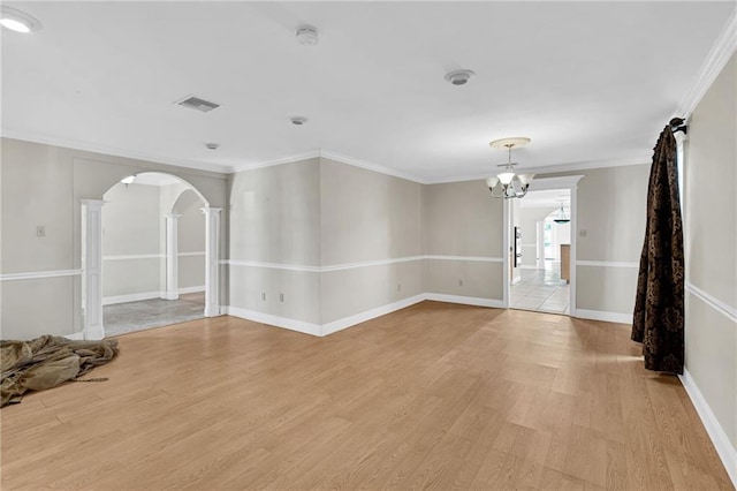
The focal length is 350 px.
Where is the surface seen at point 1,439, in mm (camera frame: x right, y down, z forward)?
(-2499, 1322, 2396)

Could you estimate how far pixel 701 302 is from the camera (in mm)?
2686

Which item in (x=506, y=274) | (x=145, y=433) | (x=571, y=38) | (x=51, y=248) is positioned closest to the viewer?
(x=571, y=38)

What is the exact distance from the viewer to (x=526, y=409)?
2.80m

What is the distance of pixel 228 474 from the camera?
2.06m

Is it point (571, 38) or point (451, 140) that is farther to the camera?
point (451, 140)

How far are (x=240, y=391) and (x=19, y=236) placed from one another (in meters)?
3.28

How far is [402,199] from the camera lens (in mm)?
6664

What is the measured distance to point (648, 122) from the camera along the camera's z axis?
368cm

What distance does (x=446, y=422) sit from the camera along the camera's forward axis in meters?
2.62

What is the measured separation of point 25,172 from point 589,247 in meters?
7.76

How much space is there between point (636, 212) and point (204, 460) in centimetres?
626

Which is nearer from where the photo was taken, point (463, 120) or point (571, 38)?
point (571, 38)

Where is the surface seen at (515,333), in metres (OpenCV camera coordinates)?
(2.06, 1.24, 4.93)

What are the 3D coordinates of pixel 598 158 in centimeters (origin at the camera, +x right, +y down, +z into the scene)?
(352, -133, 538)

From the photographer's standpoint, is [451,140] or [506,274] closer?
[451,140]

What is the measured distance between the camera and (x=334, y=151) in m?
4.88

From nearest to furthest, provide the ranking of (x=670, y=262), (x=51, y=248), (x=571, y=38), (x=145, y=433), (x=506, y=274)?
(x=571, y=38) < (x=145, y=433) < (x=670, y=262) < (x=51, y=248) < (x=506, y=274)

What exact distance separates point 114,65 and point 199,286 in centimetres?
701

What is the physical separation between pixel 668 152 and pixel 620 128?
677 mm

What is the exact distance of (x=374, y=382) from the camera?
335 centimetres

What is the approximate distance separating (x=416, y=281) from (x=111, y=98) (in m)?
5.61

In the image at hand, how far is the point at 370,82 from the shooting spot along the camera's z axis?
268 centimetres
